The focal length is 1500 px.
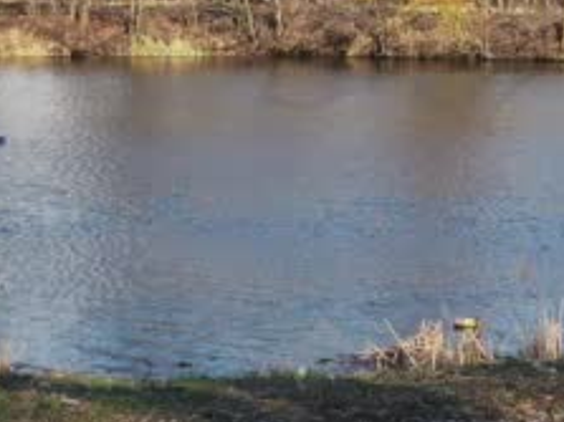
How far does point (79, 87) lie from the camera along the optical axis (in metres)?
41.2

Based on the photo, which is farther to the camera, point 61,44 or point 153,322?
point 61,44

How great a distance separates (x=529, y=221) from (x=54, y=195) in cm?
748

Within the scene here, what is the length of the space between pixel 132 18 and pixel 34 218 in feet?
108

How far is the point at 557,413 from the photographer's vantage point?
7439 mm

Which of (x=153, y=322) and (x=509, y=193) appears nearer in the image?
(x=153, y=322)

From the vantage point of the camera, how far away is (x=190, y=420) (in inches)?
291

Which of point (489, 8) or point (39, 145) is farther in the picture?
point (489, 8)

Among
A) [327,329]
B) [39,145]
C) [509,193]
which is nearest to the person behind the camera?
[327,329]

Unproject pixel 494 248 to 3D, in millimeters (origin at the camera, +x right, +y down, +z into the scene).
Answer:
(2693, 483, 18895)

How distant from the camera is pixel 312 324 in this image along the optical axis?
1494 centimetres

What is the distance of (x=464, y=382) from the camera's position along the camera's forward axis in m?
8.33

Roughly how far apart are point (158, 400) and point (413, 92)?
108 feet

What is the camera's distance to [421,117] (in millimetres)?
34430

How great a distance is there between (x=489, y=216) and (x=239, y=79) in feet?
75.3

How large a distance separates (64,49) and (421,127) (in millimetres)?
22376

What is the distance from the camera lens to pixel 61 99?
37.9 metres

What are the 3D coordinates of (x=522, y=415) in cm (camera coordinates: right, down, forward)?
(119, 102, 742)

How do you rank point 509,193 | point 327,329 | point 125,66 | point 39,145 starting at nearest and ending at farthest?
point 327,329, point 509,193, point 39,145, point 125,66

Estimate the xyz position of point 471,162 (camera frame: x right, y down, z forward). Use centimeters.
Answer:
(342, -86, 2686)

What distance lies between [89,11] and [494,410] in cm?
4876

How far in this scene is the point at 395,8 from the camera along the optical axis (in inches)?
2050

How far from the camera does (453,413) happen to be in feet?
24.5
